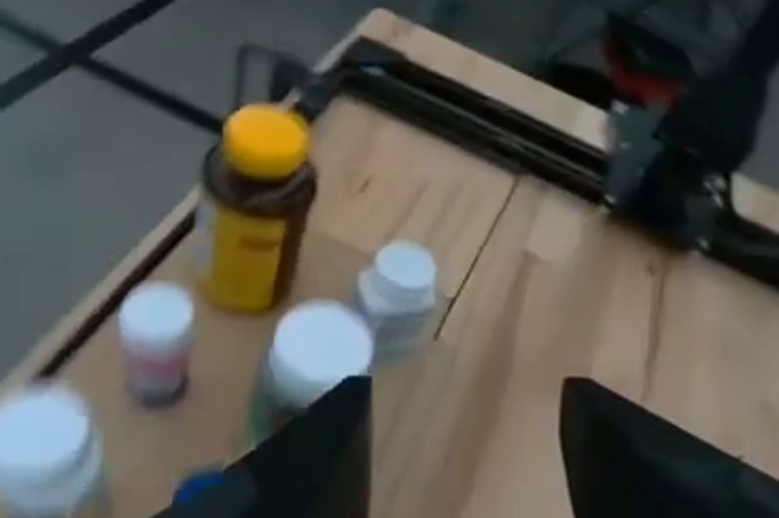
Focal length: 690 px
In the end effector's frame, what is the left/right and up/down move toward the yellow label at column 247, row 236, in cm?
Left: 11.4cm / down: 5.5cm
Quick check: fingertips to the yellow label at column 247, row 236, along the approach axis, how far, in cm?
Around 31.1cm
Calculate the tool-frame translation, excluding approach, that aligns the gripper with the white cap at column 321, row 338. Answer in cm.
Left: 5.7cm / down: 8.3cm
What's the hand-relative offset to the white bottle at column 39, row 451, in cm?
Left: 17.4cm / down: 11.0cm / forward: 15.9cm
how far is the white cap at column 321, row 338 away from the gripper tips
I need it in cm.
Around 24.2cm
